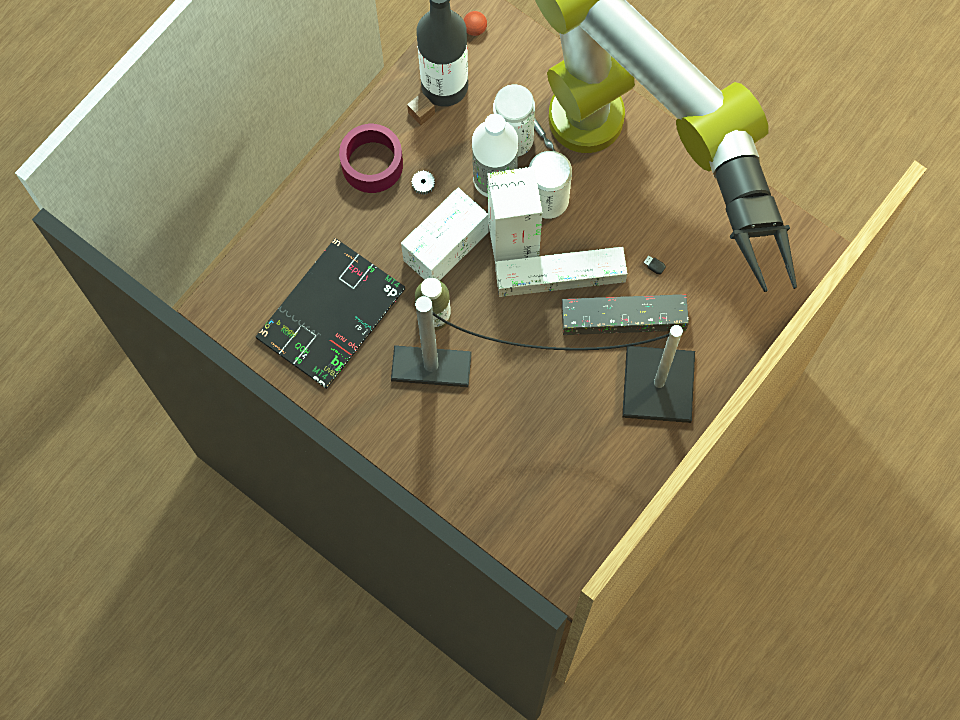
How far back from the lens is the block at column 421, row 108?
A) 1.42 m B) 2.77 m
B
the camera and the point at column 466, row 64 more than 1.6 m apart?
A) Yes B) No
A
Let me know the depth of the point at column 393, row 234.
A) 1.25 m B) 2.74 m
B
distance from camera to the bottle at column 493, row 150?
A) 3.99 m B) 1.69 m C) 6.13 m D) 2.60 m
D
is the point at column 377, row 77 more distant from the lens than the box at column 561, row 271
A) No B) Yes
B
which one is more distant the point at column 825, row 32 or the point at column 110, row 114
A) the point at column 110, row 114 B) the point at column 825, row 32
B
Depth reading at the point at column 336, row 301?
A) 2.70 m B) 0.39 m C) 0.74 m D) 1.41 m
A
